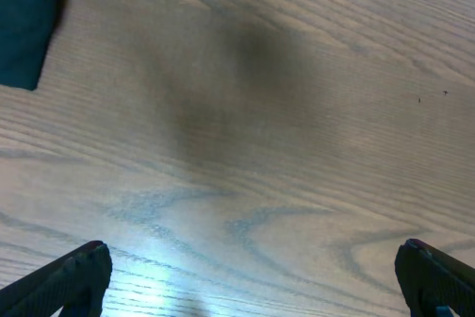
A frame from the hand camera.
Question: How far to the side of the end effector does the cloth at (2,6) lie?
Answer: left: 21.3 cm

Question: What's the vertical misalignment between the gripper heading and the cloth at (2,6), seen in the wrist cam?
Answer: up: 6.7 cm

Question: What's the along-axis gap between the gripper tips and the cloth at (2,6)?
Answer: approx. 21.0 cm

